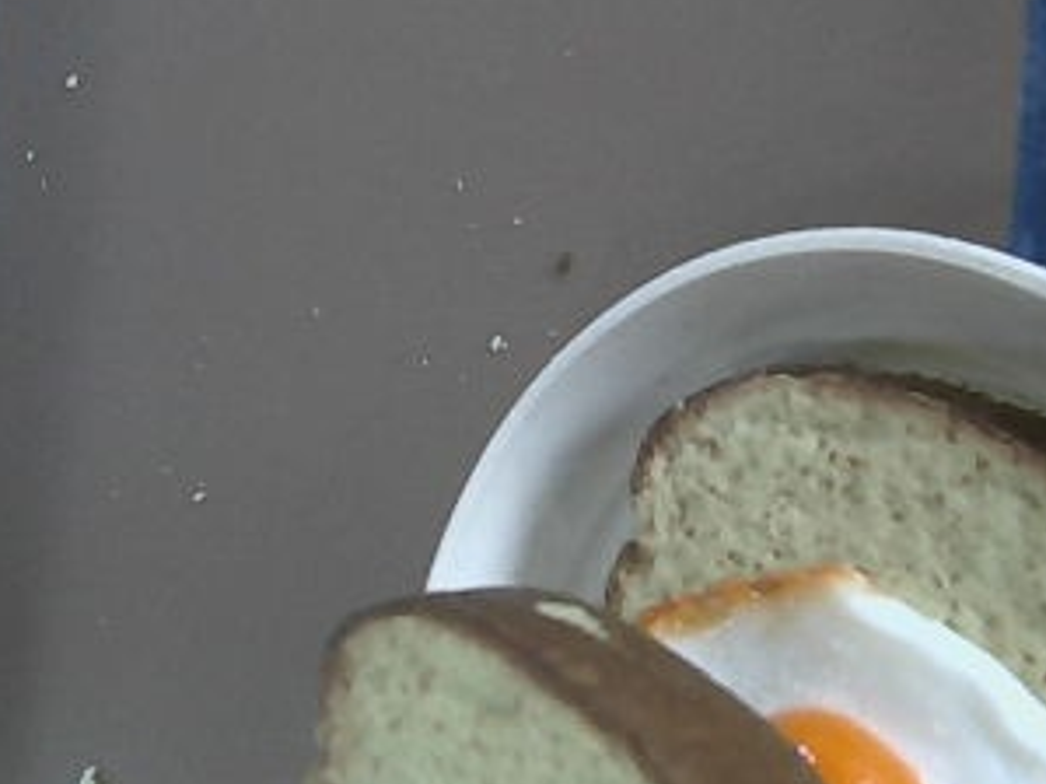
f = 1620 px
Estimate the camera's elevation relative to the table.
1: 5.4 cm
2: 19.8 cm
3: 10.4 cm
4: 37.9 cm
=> 2: 19.8 cm
